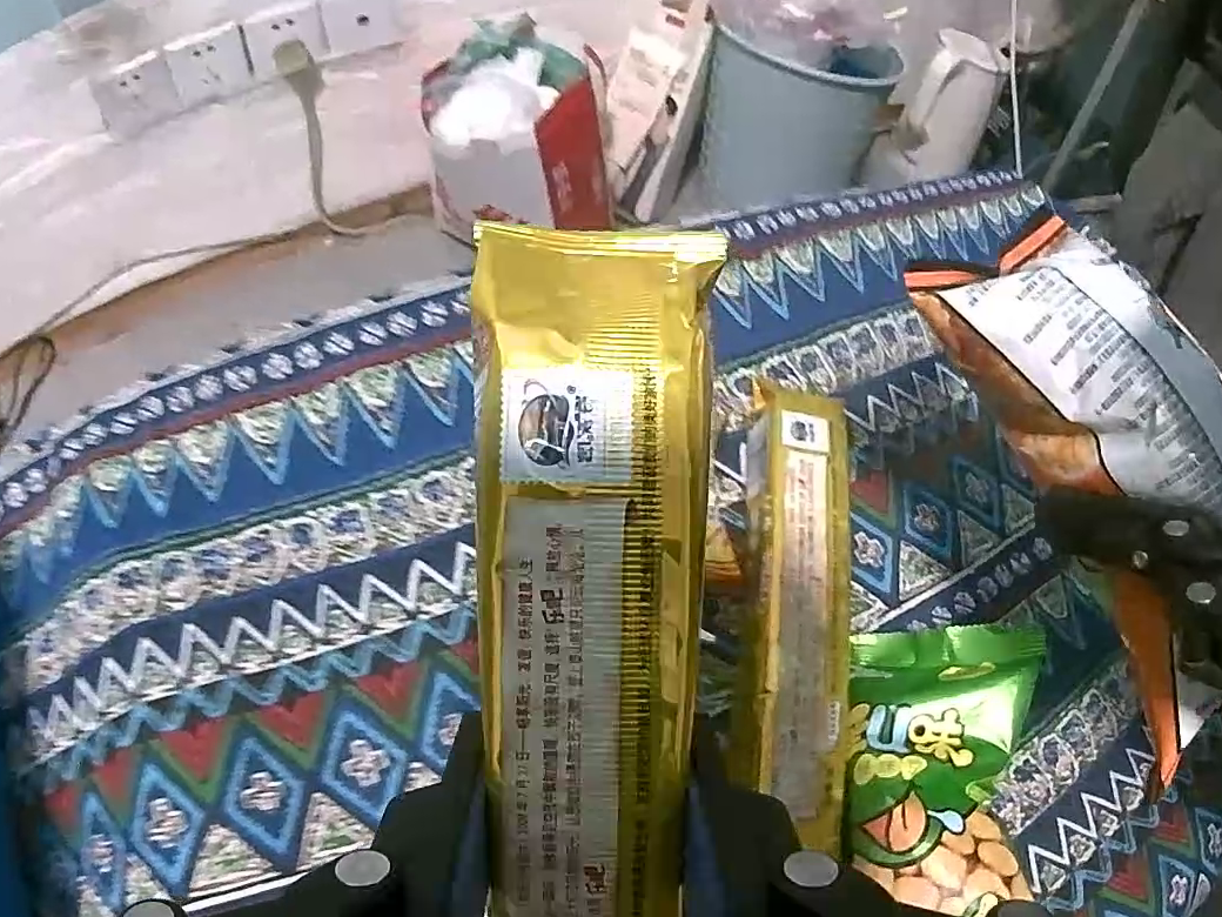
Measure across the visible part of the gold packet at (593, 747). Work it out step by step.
Real size ≈ 2.9 cm
Opposite edges: (484, 741), (689, 753)
Apparent size = √((689 − 484)² + (753 − 741)²) = 205 px
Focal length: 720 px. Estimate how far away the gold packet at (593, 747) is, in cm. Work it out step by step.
Depth = focal length × real size / apparent size = 720 × 2.9 / 205 = 10.2 cm
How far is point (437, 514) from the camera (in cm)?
27.0
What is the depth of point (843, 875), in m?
0.075
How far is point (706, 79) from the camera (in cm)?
70.8
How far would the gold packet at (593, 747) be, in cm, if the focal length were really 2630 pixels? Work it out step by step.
Depth = focal length × real size / apparent size = 2630 × 2.9 / 205 = 37.2 cm
